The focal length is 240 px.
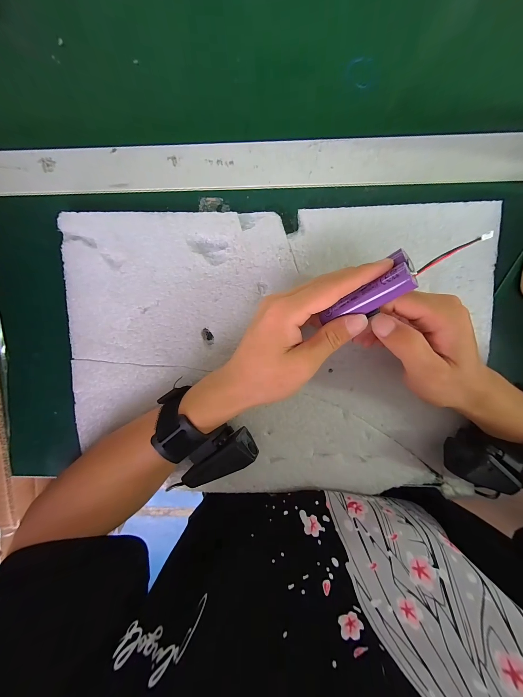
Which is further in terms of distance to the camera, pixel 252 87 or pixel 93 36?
pixel 252 87

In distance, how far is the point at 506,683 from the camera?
0.136 meters

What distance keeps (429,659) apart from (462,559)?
6.4 cm

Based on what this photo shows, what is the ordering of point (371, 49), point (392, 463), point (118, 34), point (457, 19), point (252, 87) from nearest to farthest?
point (392, 463) < point (457, 19) < point (118, 34) < point (371, 49) < point (252, 87)

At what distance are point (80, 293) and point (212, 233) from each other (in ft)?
0.473

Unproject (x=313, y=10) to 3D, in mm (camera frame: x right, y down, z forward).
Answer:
(117, -763, 543)

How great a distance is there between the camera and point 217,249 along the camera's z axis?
232 millimetres

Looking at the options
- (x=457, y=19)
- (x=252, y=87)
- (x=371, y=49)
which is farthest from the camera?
(x=252, y=87)

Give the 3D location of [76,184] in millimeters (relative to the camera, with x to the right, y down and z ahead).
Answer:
(-181, -161, 237)

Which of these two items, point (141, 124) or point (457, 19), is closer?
point (457, 19)

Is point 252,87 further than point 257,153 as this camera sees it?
Yes

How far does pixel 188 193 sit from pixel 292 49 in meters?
0.702

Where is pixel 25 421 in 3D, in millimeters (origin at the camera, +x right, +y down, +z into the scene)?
(-268, 82, 273)

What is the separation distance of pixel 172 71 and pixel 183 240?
2.206ft

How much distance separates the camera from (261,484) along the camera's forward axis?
0.831ft

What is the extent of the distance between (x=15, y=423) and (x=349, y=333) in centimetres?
36.4

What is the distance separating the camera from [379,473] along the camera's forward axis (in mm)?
244

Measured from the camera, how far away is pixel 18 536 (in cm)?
20.0

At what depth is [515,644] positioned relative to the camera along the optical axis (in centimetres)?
14.2

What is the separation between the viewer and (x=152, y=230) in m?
0.228

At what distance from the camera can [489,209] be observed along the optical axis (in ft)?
0.698

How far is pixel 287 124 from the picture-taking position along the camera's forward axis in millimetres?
685

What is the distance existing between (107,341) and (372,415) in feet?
0.902
